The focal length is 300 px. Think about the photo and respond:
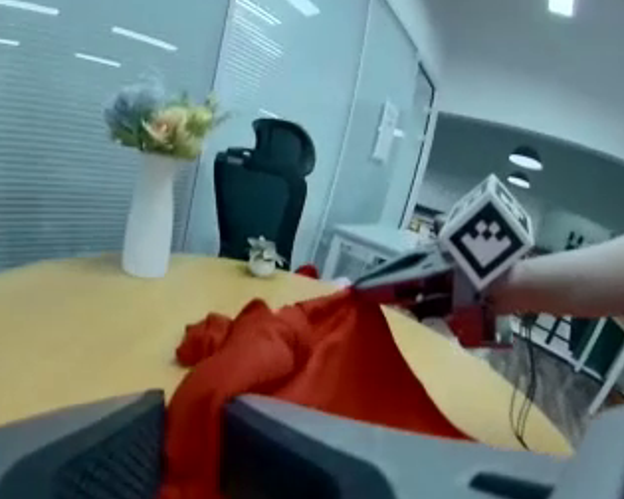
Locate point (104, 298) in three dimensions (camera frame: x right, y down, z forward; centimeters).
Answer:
(-31.8, 8.1, 38.5)

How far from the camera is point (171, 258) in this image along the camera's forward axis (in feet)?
2.083

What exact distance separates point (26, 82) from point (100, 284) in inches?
26.03

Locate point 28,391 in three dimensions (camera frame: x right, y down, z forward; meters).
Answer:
(-0.259, 0.148, 0.184)

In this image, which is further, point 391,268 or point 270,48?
point 270,48

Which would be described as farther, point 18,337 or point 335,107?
point 335,107

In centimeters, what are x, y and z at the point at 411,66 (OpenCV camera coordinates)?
(100.3, -162.6, 262.7)

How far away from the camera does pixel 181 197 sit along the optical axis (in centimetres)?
107.8

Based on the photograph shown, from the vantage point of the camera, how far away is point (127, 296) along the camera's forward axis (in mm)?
418

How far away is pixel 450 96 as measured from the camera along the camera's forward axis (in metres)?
3.477

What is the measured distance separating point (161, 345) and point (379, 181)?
8.548 feet

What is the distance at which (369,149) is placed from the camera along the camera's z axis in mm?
2357

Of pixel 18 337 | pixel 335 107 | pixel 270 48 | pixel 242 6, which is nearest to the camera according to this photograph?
pixel 18 337

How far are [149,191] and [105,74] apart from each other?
1.902 ft

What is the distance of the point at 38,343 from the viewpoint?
241 millimetres

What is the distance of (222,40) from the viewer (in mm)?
987

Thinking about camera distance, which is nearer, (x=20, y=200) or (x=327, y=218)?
(x=20, y=200)

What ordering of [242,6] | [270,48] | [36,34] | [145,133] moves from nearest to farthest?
[145,133] < [36,34] < [242,6] < [270,48]

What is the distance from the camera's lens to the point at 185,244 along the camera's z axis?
1.175m

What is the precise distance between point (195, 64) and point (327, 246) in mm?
1482

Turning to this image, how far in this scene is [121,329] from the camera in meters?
0.337

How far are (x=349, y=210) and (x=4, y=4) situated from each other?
2.300 m

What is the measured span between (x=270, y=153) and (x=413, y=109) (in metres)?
2.518
